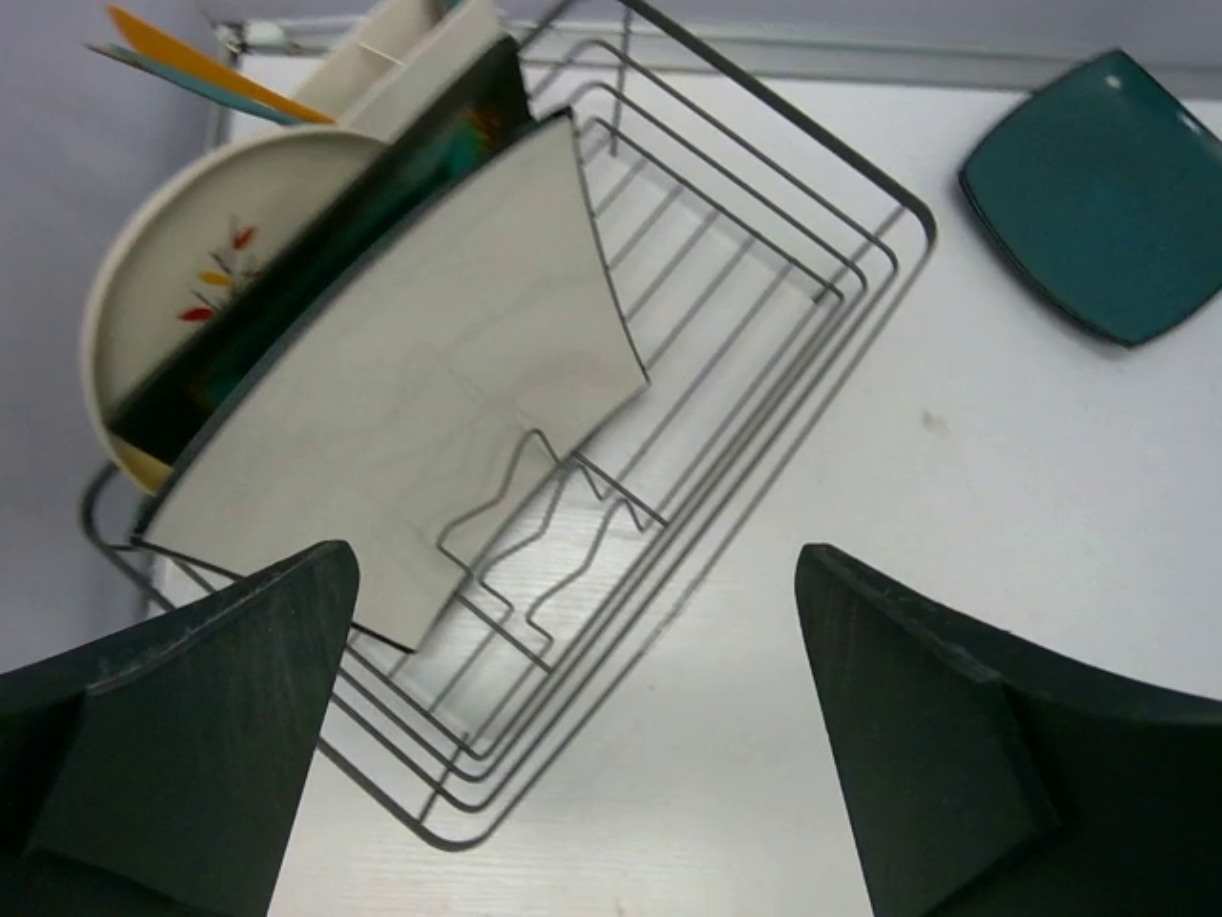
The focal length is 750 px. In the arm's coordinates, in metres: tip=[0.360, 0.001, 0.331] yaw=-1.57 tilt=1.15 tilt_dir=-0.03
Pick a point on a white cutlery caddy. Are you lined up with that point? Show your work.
White cutlery caddy: at (411, 46)
Where the gripper would land if it went straight down: (564, 633)
Error right in the picture ≈ -0.085 m
Error up in the picture ≈ 0.287 m
Picture right, in the arm's axes = (cos(yaw), sin(yaw)) = (cos(-1.57), sin(-1.57)) = (0.001, -1.000)
Picture up, in the arm's axes = (-sin(yaw), cos(yaw)) = (1.000, 0.001)
Move = error right × picture right + error up × picture up = -0.085 × (0.001, -1.000) + 0.287 × (1.000, 0.001) = (0.287, 0.085) m
Goal = tip + move = (0.360, 0.001) + (0.287, 0.085) = (0.647, 0.086) m
Distance to move = √(0.287² + 0.085²) = 0.299 m
Lined up (within 0.02 m)? 0.299 ≥ 0.02, so no
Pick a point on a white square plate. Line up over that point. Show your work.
White square plate: at (430, 392)
Where the gripper would land if it went straight down: (564, 633)
Error right in the picture ≈ -0.058 m
Error up in the picture ≈ 0.088 m
Picture right, in the arm's axes = (cos(yaw), sin(yaw)) = (cos(-1.57), sin(-1.57)) = (0.001, -1.000)
Picture up, in the arm's axes = (-sin(yaw), cos(yaw)) = (1.000, 0.001)
Move = error right × picture right + error up × picture up = -0.058 × (0.001, -1.000) + 0.088 × (1.000, 0.001) = (0.088, 0.058) m
Goal = tip + move = (0.360, 0.001) + (0.088, 0.058) = (0.448, 0.059) m
Distance to move = √(0.088² + 0.058²) = 0.105 m
Already lined up (within 0.02 m)? 0.105 ≥ 0.02, so no
